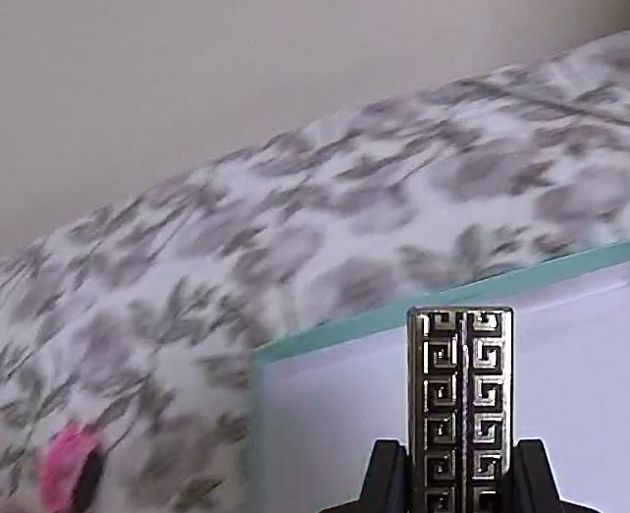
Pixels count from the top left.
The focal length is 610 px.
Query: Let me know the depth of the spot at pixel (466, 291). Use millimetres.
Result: 310 millimetres.
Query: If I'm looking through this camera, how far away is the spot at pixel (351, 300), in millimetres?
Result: 376 millimetres.
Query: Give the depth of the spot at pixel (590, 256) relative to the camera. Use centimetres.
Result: 29.2 centimetres.
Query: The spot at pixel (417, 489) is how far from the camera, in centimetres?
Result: 10.9 centimetres.
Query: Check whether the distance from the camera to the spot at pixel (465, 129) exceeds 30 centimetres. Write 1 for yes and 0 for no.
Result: 1
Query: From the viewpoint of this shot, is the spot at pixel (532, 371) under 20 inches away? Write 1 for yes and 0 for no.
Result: 1
